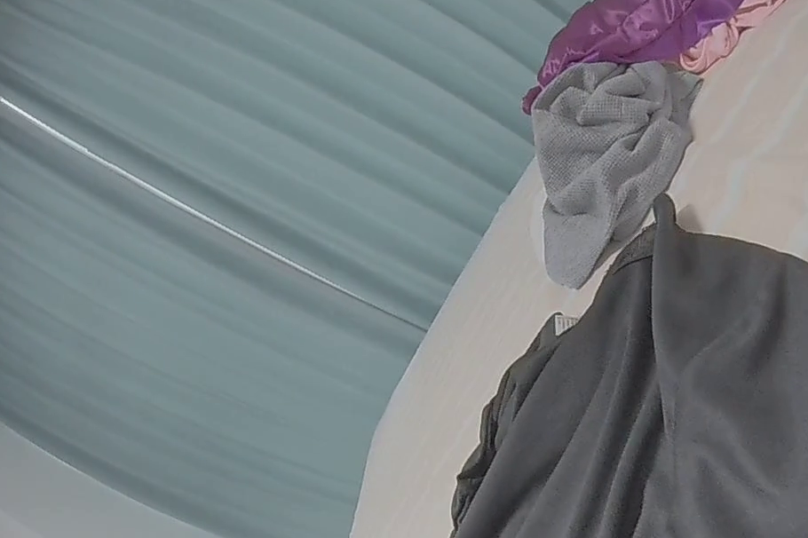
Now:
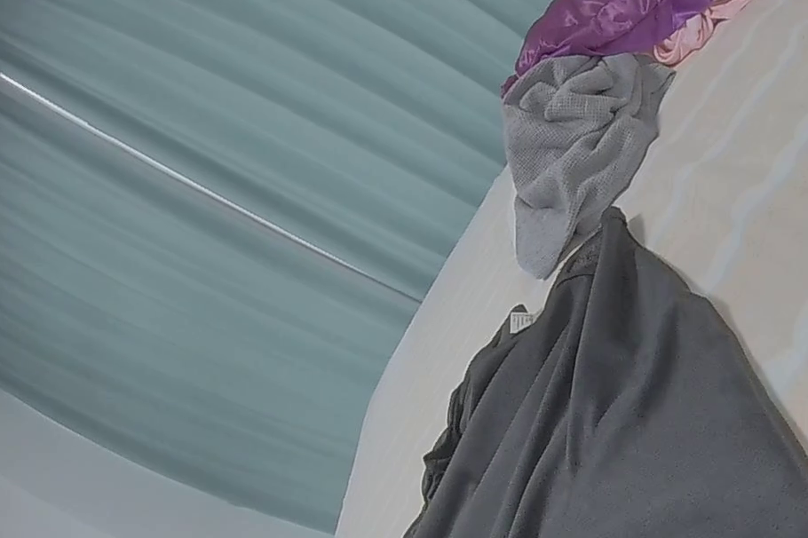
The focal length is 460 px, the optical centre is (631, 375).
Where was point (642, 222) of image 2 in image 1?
[694, 216]
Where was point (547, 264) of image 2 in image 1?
[583, 270]
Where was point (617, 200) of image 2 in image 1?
[665, 195]
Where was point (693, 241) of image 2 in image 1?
[762, 229]
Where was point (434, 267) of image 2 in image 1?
[439, 295]
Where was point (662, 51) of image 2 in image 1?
[688, 59]
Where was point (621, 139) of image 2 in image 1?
[660, 141]
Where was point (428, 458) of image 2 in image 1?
[461, 477]
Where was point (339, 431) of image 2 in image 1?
[342, 465]
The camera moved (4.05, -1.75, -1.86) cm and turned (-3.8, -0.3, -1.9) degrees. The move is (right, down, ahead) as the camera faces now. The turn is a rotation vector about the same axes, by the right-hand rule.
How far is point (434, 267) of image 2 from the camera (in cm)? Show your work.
In image 1: (439, 295)
Lens distortion: too large to triangulate
Depth by eye ≈ 160.8 cm
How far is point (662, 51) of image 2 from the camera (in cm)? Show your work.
In image 1: (688, 59)
Lens distortion: too large to triangulate
Depth by eye ≈ 41.1 cm
